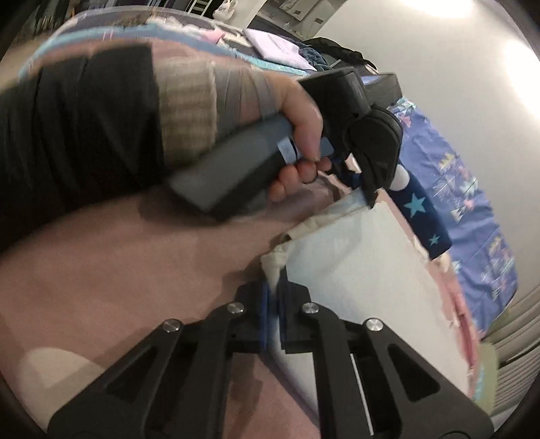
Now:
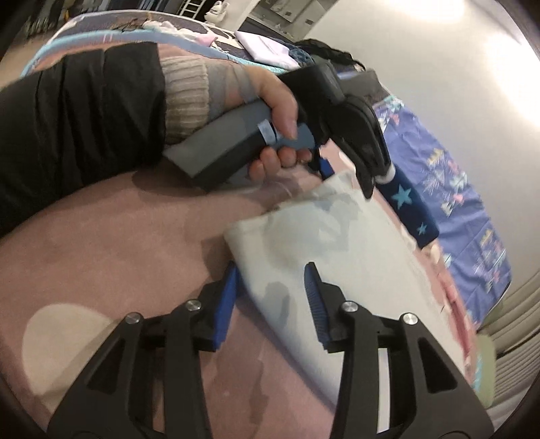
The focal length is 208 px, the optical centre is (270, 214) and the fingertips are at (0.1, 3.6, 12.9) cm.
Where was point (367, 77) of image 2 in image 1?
[389, 83]
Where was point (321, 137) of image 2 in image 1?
[342, 151]
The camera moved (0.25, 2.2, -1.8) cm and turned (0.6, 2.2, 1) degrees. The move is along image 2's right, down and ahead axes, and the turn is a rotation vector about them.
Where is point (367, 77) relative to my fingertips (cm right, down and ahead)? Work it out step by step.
In image 1: (389, 83)
Lens distortion: too large to triangulate
Depth by eye ≈ 14.9 cm
Right of the camera ≈ 9.1 cm
Down from the camera ≈ -12.9 cm
Offset = (right, down, depth) − fingertips = (9.1, -12.9, 14.9) − (0.1, 3.6, 12.9) = (9.0, -16.5, 2.0) cm
Would closing now pinch that exact spot? no
